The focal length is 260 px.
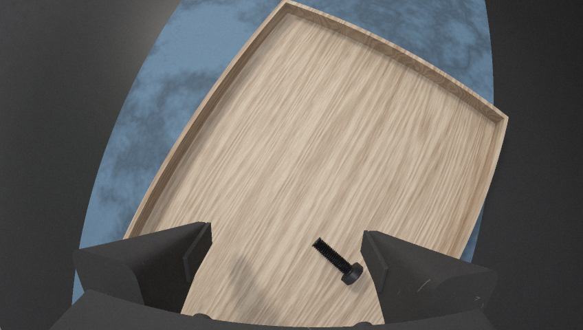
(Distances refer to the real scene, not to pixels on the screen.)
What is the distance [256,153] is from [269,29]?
0.08m

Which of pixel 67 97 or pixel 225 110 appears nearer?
pixel 225 110

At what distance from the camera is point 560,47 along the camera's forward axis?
13.7 centimetres

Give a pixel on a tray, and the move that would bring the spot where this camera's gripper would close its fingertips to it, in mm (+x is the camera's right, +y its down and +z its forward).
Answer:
(320, 169), offset (17, -30, 20)

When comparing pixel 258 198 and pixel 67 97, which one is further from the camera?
pixel 67 97

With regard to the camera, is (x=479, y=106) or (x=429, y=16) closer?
(x=479, y=106)

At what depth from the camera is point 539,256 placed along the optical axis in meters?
0.11

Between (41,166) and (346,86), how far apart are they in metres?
0.25

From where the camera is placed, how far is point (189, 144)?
5.47 inches

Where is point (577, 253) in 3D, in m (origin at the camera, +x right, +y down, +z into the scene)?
(0.213, 0.066, 0.106)

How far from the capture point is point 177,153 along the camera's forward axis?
0.433 ft

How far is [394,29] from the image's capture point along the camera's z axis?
14.8 centimetres

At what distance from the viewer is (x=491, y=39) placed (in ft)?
0.47

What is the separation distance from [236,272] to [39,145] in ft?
0.70

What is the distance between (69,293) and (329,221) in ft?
0.64

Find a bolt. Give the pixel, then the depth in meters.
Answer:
(339, 262), 0.114 meters

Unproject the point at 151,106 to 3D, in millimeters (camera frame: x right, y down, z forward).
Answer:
(-90, -37, 151)

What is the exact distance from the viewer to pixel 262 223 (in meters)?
0.13

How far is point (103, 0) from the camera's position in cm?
18.7
